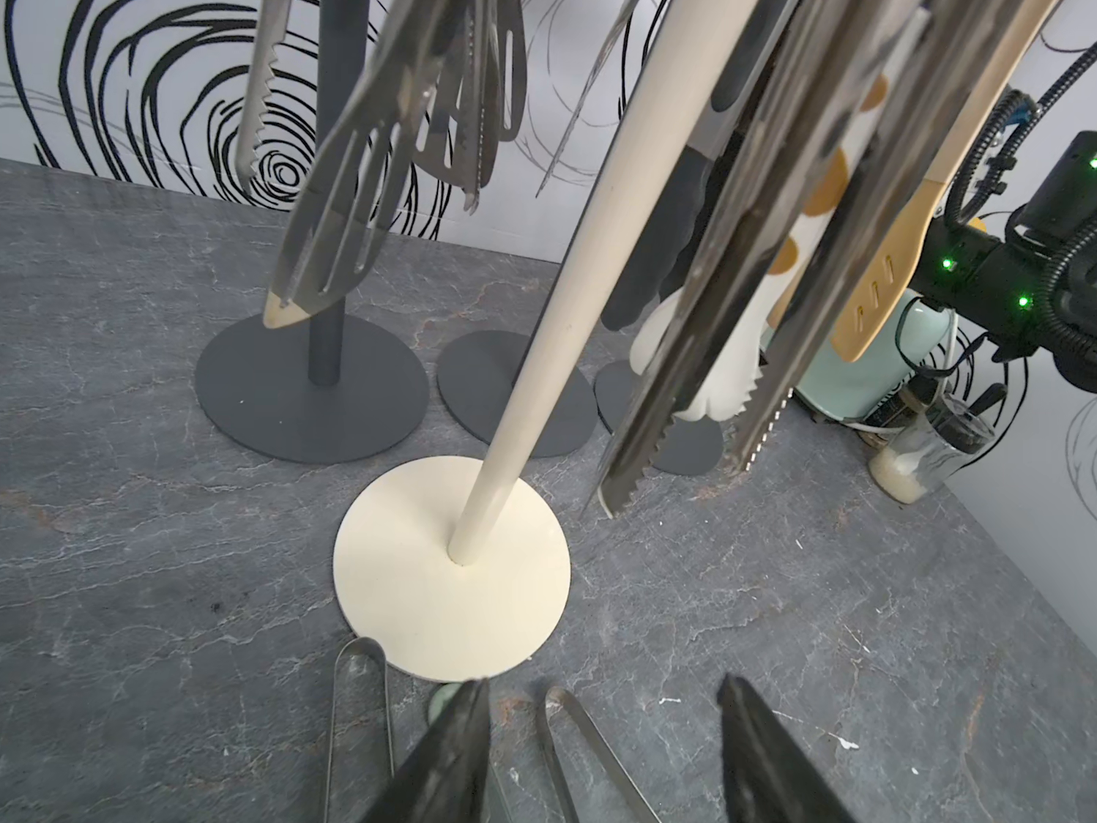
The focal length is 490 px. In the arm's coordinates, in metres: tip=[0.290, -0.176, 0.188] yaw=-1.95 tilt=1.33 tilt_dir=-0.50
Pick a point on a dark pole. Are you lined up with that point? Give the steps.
Dark pole: at (344, 9)
Going straight down, the gripper lands: below the picture
Error right in the picture ≈ -0.132 m
Error up in the picture ≈ 0.223 m
Picture right, in the arm's axes = (cos(yaw), sin(yaw)) = (cos(-1.95), sin(-1.95)) = (-0.370, -0.929)
Picture up, in the arm's axes = (-sin(yaw), cos(yaw)) = (0.929, -0.370)
Move = error right × picture right + error up × picture up = -0.132 × (-0.370, -0.929) + 0.223 × (0.929, -0.370) = (0.256, 0.040) m
Target = tip + move = (0.290, -0.176) + (0.256, 0.040) = (0.546, -0.136) m
Length of the move = √(0.256² + 0.040²) = 0.259 m
Lined up (within 0.02 m)? 0.259 ≥ 0.02, so no
